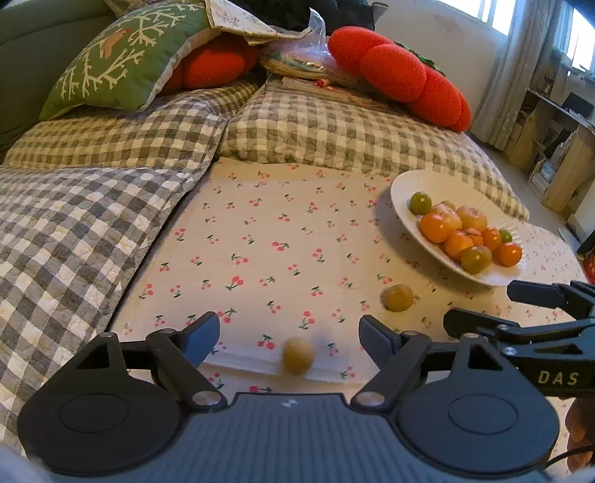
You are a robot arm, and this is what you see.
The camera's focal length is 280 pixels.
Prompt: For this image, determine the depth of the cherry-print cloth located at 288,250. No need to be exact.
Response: 12 in

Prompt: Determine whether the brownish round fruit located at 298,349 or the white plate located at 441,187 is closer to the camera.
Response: the brownish round fruit

